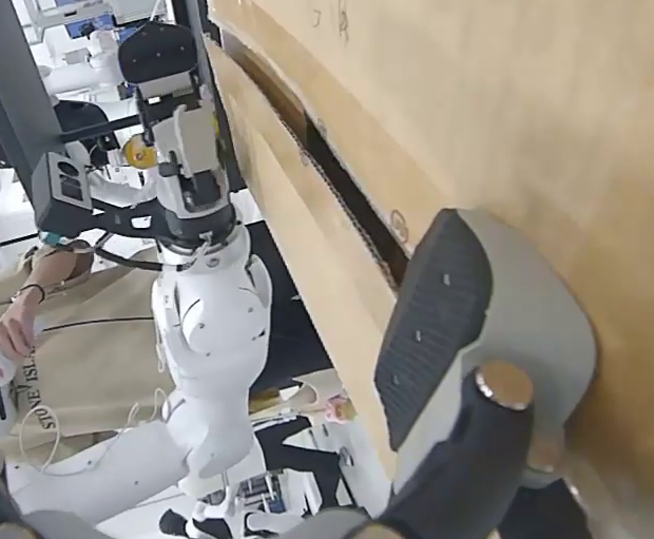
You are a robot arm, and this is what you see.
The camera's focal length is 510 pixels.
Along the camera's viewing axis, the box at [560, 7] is 8 cm out.
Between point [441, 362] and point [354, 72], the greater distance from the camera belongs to point [354, 72].
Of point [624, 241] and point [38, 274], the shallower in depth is point [624, 241].
